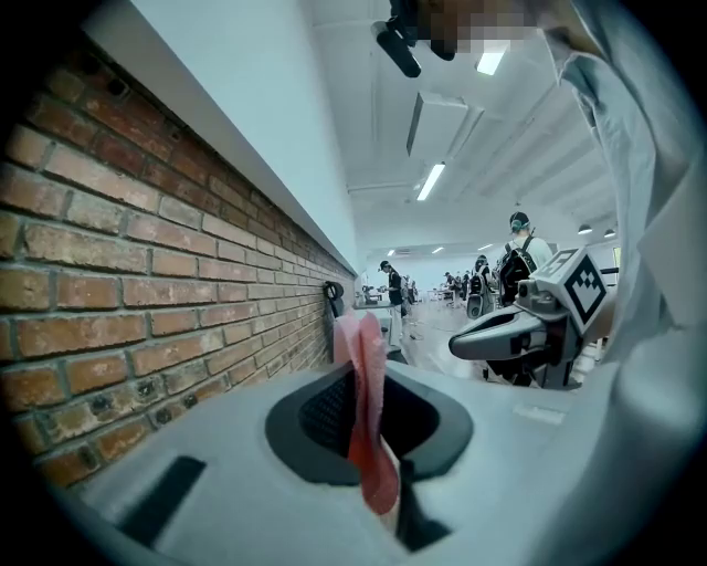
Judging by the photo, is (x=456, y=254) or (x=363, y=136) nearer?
(x=363, y=136)

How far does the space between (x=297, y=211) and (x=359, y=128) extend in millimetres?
2308

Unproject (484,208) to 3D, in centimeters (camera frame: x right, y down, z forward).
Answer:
(348.3, -197.8, 372.2)

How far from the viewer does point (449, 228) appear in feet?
12.989

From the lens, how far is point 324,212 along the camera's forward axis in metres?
1.052

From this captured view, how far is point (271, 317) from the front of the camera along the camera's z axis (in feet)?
2.025

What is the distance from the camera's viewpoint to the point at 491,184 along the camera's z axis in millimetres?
3041

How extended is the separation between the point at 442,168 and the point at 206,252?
3289mm

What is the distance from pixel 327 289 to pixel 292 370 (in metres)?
0.808

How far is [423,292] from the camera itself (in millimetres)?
4890

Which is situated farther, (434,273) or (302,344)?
(434,273)

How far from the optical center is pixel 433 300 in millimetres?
4936

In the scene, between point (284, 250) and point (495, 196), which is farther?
point (495, 196)

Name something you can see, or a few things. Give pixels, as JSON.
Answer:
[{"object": "pink cloth", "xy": [368, 409]}]

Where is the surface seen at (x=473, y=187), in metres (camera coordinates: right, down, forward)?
(2.842, -2.286, 3.296)

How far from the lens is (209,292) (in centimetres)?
34.0

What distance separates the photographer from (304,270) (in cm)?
101.9

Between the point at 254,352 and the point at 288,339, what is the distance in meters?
0.255
